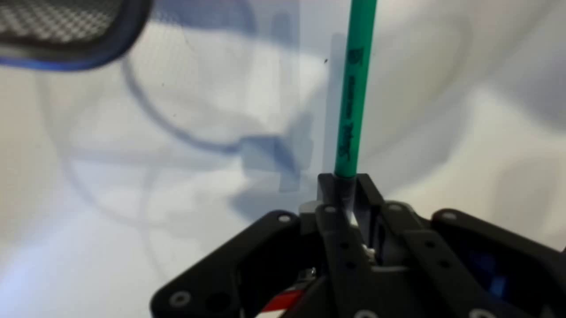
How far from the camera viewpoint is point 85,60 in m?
0.064

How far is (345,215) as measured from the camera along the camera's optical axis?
125 mm

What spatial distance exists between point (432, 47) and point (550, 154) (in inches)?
5.18

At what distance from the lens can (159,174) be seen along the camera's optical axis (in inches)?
7.74

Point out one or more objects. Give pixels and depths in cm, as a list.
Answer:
- green marker [354, 92]: 13.4 cm

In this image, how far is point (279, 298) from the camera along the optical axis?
0.385ft

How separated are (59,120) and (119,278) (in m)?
0.121

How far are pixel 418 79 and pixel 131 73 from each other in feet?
0.517

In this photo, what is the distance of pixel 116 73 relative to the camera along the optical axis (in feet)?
0.543

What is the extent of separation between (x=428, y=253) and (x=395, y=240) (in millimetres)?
15

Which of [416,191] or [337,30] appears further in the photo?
[416,191]

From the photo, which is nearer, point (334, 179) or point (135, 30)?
point (135, 30)

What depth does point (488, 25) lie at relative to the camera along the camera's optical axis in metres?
0.179

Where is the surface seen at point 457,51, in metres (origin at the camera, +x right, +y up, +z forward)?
(0.097, 0.062, 0.184)

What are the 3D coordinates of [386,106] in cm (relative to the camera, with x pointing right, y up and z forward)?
(6.1, 3.3, 19.5)

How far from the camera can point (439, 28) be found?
0.176 m

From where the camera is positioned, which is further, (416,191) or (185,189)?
(416,191)

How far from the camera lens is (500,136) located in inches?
8.56
